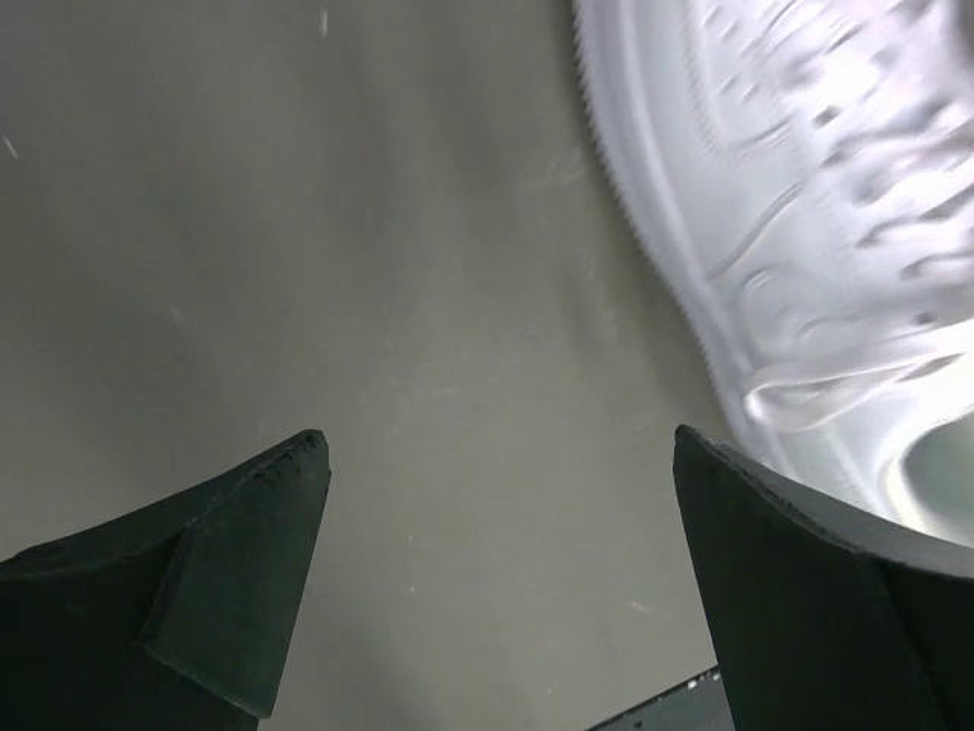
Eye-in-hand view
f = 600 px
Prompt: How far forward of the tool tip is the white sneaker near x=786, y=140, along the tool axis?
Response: Looks like 0.09 m.

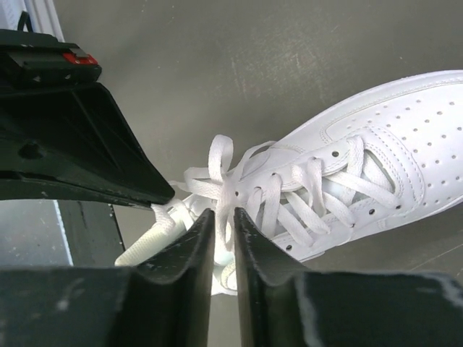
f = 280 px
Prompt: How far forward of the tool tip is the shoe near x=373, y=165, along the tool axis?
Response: Looks like 0.03 m.

